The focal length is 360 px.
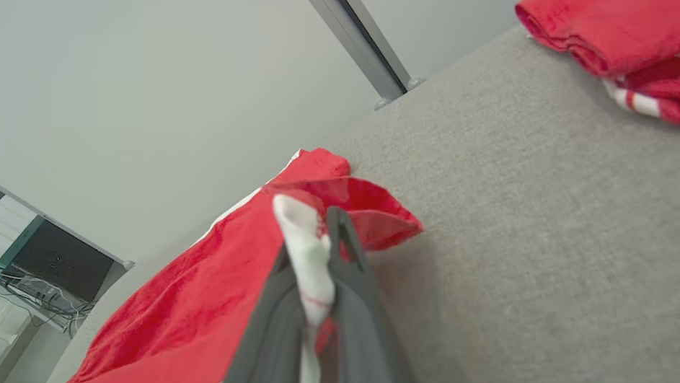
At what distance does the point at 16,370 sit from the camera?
6.398 ft

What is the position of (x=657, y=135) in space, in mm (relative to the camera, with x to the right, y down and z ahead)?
(146, -26, 164)

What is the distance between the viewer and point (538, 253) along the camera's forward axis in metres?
0.161

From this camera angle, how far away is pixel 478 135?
24.1 cm

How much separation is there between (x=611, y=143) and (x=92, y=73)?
83.2cm

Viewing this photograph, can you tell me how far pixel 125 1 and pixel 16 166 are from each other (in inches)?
23.65

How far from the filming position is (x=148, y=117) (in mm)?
740

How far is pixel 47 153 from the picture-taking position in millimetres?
826

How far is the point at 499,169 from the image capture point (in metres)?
0.209

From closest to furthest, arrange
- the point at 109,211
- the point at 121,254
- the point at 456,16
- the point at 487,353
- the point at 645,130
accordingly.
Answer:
the point at 487,353 < the point at 645,130 < the point at 456,16 < the point at 109,211 < the point at 121,254

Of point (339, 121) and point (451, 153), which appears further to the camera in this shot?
point (339, 121)

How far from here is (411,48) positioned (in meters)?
0.616

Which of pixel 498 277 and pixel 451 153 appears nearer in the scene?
pixel 498 277

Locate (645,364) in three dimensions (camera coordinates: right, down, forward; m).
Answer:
(0.102, 0.058, 0.116)

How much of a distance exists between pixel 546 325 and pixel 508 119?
0.139 m

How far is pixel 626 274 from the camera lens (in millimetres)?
135

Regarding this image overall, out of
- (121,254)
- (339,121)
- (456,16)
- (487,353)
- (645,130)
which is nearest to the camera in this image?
(487,353)

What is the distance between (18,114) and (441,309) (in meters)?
1.000

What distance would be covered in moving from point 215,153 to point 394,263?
676 mm

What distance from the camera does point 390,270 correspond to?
0.682 ft

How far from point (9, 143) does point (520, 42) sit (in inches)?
43.04

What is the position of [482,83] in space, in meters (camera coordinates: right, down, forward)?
(0.114, -0.087, 0.288)

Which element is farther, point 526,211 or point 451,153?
point 451,153
